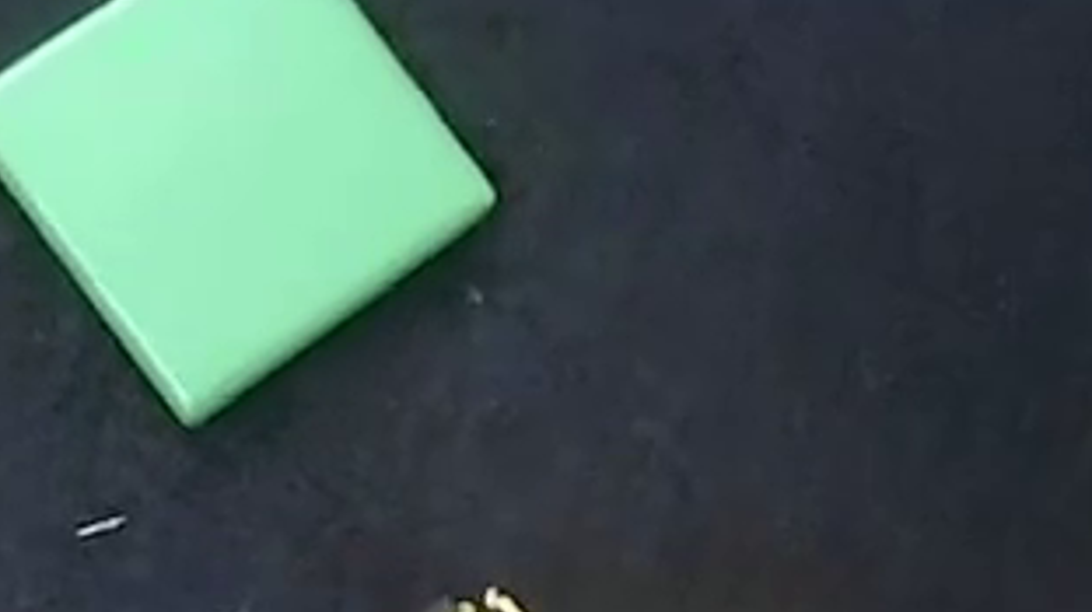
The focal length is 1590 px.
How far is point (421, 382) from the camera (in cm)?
14.9
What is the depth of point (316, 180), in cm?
14.3
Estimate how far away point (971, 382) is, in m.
0.154
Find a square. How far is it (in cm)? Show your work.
Location: (232, 155)
Endpoints: (67, 273), (382, 41)
Size in the image = sqrt((382 - 67)^2 + (273 - 41)^2) = 391 px
Real size: about 3.5 cm
Depth = focal length * real size / size in the image = 1590 * 3.5 / 391 = 14.2 cm
